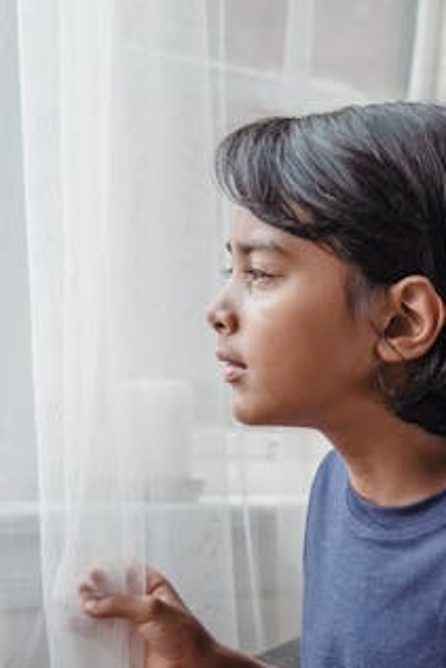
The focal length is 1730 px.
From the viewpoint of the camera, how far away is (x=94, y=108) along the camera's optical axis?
166cm

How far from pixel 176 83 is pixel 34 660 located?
0.58 meters

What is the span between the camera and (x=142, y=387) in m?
1.72

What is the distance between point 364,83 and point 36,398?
65cm

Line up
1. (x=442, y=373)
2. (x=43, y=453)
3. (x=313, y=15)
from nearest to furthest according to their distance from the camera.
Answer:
(x=442, y=373) < (x=43, y=453) < (x=313, y=15)

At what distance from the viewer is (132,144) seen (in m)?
1.70

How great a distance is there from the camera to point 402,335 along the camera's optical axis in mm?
1372

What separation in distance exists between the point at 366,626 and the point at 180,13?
2.18 feet

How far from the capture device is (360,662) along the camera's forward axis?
4.60 ft

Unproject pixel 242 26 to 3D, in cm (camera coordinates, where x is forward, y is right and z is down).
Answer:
(191, 2, -33)

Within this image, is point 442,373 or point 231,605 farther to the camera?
point 231,605

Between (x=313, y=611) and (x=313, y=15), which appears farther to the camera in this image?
(x=313, y=15)

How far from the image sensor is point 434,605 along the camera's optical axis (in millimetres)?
1349

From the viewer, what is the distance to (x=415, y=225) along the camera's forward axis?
4.46 feet

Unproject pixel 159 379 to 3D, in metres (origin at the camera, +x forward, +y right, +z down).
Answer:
(1.74, -0.06, 0.05)

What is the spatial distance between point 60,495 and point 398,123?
1.62ft

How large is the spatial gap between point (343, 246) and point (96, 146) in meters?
0.38

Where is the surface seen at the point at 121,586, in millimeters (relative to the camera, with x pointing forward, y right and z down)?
(1635, -97, 239)

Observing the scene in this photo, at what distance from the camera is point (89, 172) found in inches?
65.3

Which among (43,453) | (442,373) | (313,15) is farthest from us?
(313,15)

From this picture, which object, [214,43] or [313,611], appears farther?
[214,43]

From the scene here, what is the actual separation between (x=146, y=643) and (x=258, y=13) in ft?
2.35

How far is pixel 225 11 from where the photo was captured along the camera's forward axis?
1.88 metres
